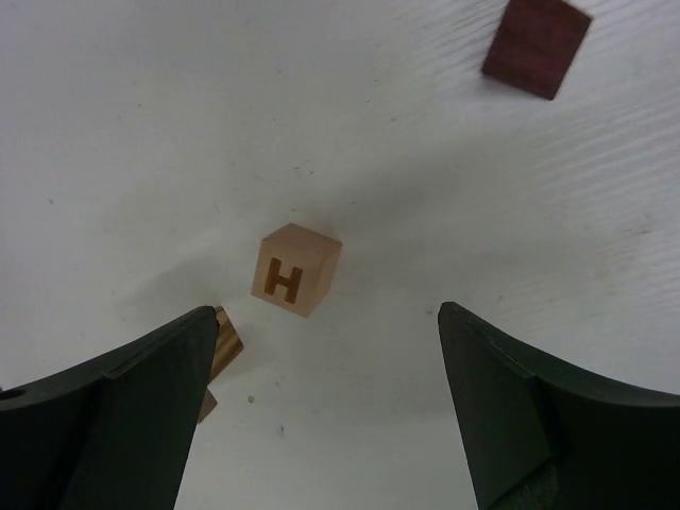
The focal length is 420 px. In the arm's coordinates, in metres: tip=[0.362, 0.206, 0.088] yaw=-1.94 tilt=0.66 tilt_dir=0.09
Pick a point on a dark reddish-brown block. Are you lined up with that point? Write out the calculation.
Dark reddish-brown block: pixel (542, 32)
Spot straight below the gripper: (373, 263)
Gap right in the image ~ 0.064 m
Gap up in the image ~ 0.092 m
Image right, in the arm's axes = (cos(yaw), sin(yaw)) = (cos(-1.94), sin(-1.94)) = (-0.361, -0.933)
Image up, in the arm's axes = (-sin(yaw), cos(yaw)) = (0.933, -0.361)
Move = gap right * image right + gap up * image up = 0.064 * (-0.361, -0.933) + 0.092 * (0.933, -0.361) = (0.063, -0.093) m
Target = tip + move = (0.362, 0.206) + (0.063, -0.093) = (0.425, 0.113) m
Length of the move = sqrt(0.063**2 + (-0.093)**2) = 0.112 m
Lined up (within 0.02 m)? 0.112 >= 0.02, so no
